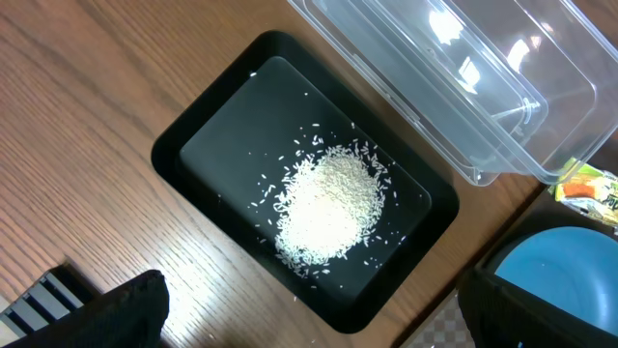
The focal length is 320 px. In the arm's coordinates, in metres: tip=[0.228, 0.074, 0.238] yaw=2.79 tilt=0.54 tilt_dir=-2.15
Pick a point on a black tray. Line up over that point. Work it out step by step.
Black tray: at (275, 95)
Spot straight below the gripper: (280, 220)
Error right in the picture ~ -0.007 m
Error up in the picture ~ 0.138 m
Picture right, in the arm's axes = (cos(yaw), sin(yaw)) = (cos(2.79), sin(2.79)) = (-0.939, 0.344)
Picture up, in the arm's axes = (-sin(yaw), cos(yaw)) = (-0.344, -0.939)
Move = error right * picture right + error up * picture up = -0.007 * (-0.939, 0.344) + 0.138 * (-0.344, -0.939) = (-0.041, -0.132) m
Target = tip + move = (0.228, 0.074) + (-0.041, -0.132) = (0.187, -0.058) m
Length of the move = sqrt((-0.041)**2 + (-0.132)**2) = 0.138 m
Lined up before the move (within 0.02 m)? 0.138 >= 0.02, so no
